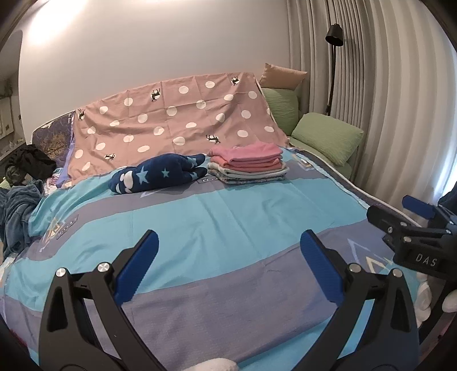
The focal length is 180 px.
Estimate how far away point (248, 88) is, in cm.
121.2
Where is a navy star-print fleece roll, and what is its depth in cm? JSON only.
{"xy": [165, 170], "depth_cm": 49.1}
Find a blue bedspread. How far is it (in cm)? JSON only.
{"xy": [229, 286], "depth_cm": 25.1}
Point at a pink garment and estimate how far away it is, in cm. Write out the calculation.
Pixel: (257, 152)
Edge pixels: (218, 155), (282, 150)
Span in pixels = sqrt((282 - 218)^2 + (155 - 150)^2) = 64 px
Real span ≈ 21.1 cm
Depth = focal length * real span / span in pixels = 180 * 21.1 / 64 = 59.3 cm
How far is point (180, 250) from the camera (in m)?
0.32
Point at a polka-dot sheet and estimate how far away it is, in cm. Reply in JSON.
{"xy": [189, 115], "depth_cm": 109.1}
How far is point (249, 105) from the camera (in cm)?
119.2
